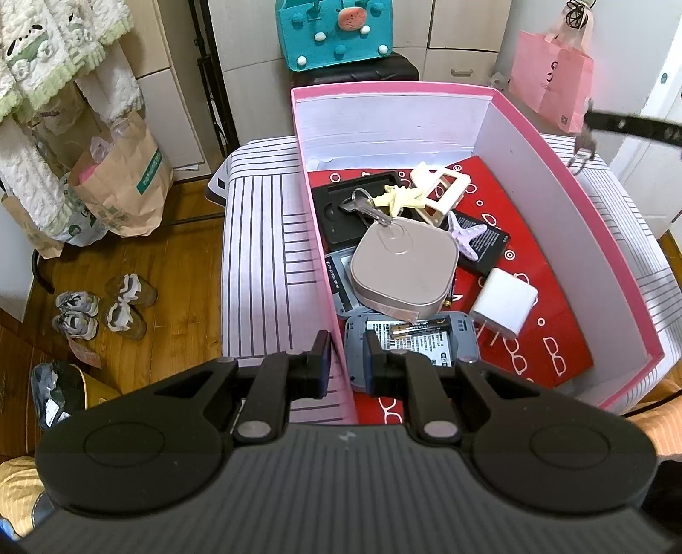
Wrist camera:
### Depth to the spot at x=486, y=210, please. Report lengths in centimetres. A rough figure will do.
Approximately 28cm.

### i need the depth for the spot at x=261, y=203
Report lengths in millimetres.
Its depth is about 303mm.

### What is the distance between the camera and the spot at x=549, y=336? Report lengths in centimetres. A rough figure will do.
That's 21cm.

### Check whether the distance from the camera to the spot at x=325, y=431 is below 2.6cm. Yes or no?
No

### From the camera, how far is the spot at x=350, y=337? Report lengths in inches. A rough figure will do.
Looks like 9in.

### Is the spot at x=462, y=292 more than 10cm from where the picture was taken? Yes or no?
Yes

